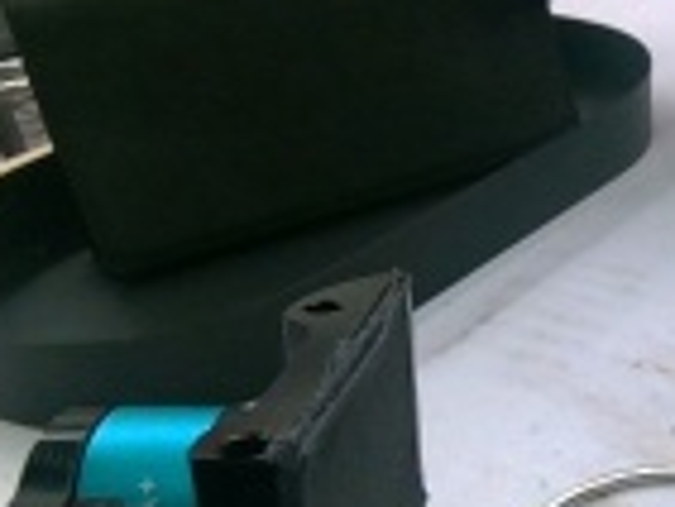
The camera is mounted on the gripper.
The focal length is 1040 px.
Need the closer of pixel (284, 184) and pixel (567, 346) to the camera.
A. pixel (284, 184)
B. pixel (567, 346)
=> B.
Need the closer of pixel (356, 174) and pixel (375, 375) to the camera.
A. pixel (356, 174)
B. pixel (375, 375)
=> B.
Need the closer of pixel (347, 332) and pixel (528, 423) to the camera.
A. pixel (528, 423)
B. pixel (347, 332)
=> B.
Guess how far pixel (107, 351) is from the lens.
A. 19.9 cm
B. 29.4 cm
C. 13.4 cm
D. 43.6 cm
=> B.
